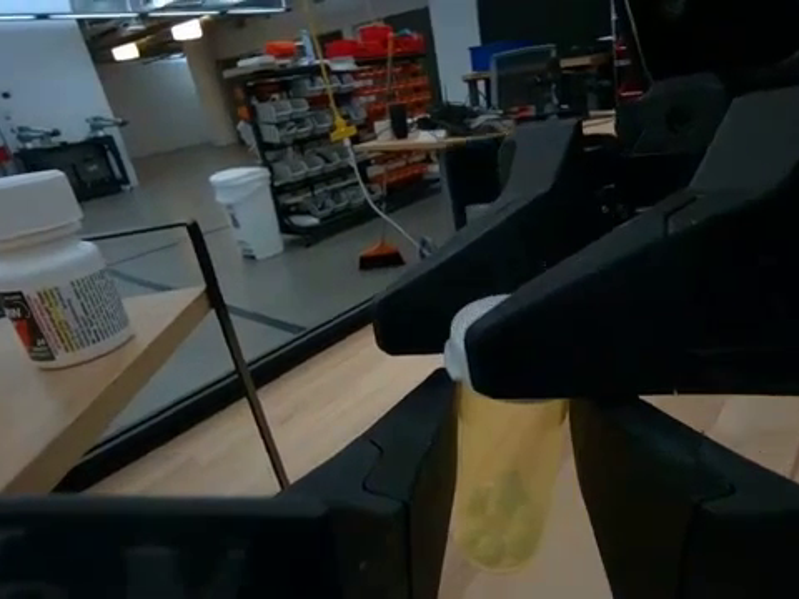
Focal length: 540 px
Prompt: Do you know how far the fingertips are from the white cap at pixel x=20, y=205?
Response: 17 cm, roughly.

